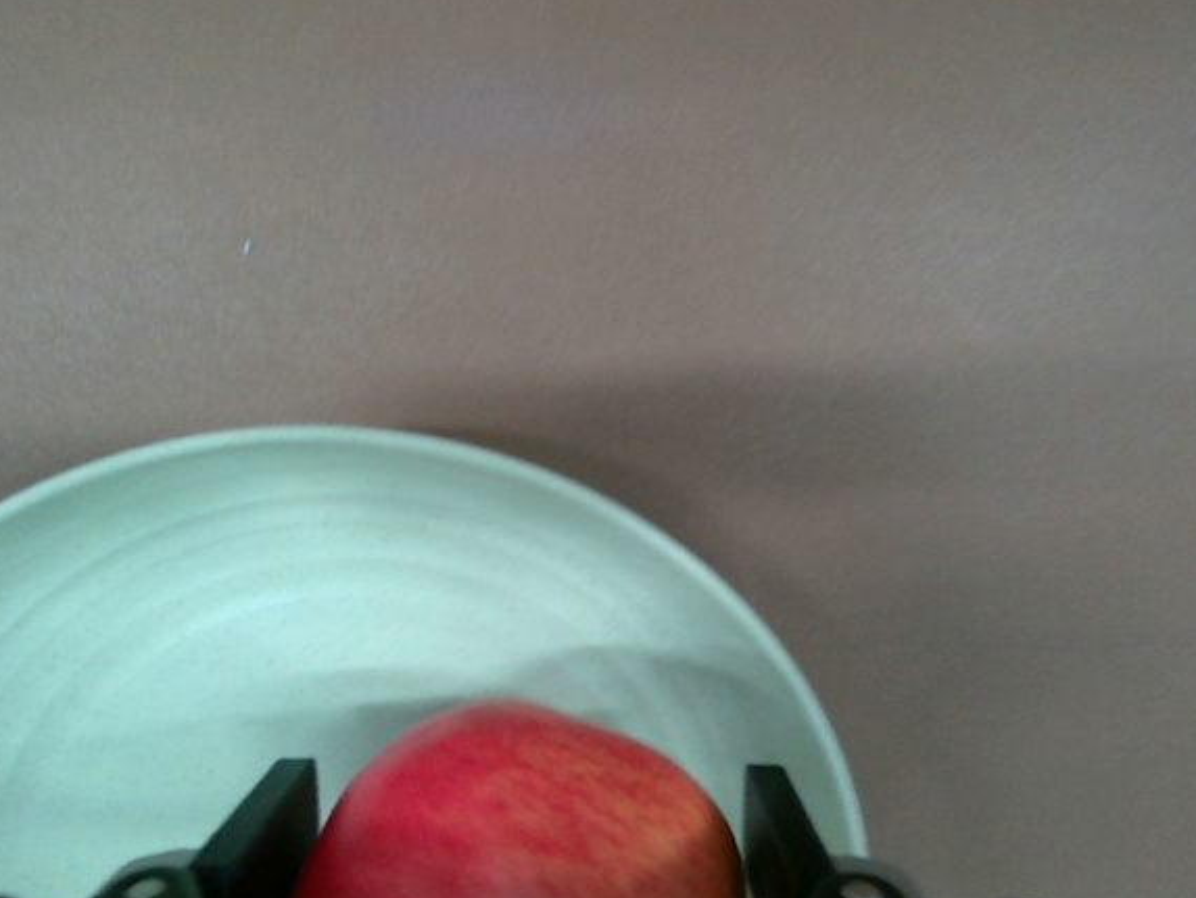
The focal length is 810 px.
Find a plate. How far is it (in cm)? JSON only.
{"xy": [232, 594], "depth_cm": 17.3}
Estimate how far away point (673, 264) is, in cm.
17.6
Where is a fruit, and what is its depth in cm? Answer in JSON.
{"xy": [524, 855], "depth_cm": 11.3}
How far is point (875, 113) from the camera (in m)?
0.175
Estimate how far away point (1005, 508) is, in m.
0.193
